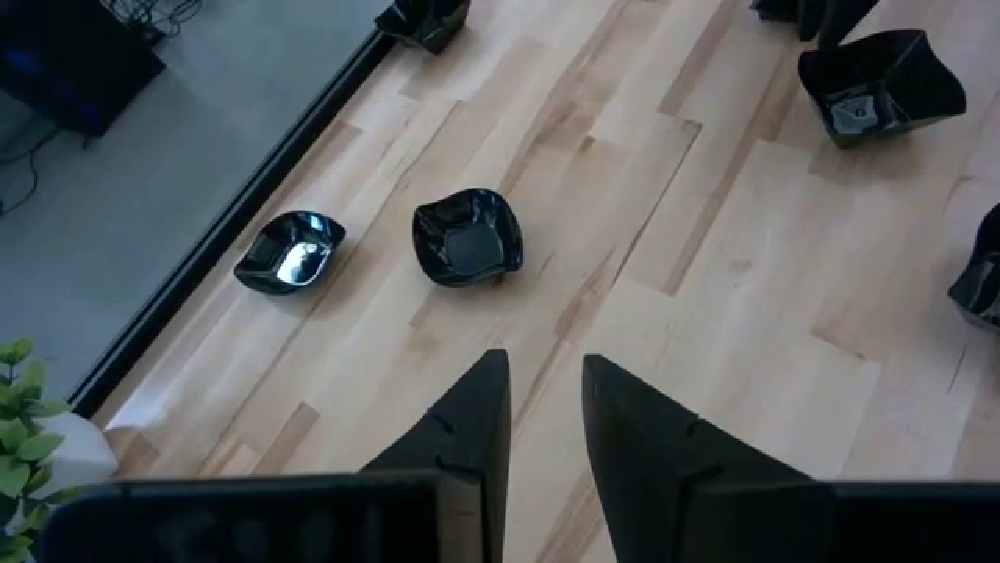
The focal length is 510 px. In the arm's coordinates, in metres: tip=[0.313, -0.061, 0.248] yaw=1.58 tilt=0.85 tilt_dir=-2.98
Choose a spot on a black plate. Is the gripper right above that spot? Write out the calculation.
Black plate: pixel (466, 232)
Going straight down, the gripper lands at: (587, 495)
Gap right in the image: about -0.084 m
Gap up in the image: about 0.203 m
Image right, in the arm's axes = (cos(yaw), sin(yaw)) = (cos(1.58), sin(1.58)) = (-0.009, 1.000)
Image up, in the arm's axes = (-sin(yaw), cos(yaw)) = (-1.000, -0.009)
Move = gap right * image right + gap up * image up = -0.084 * (-0.009, 1.000) + 0.203 * (-1.000, -0.009) = (-0.202, -0.086) m
Goal = tip + move = (0.313, -0.061) + (-0.202, -0.086) = (0.111, -0.147) m
Length of the move = sqrt((-0.202)^2 + (-0.086)^2) = 0.220 m
Lined up (within 0.02 m)? 0.220 >= 0.02, so no
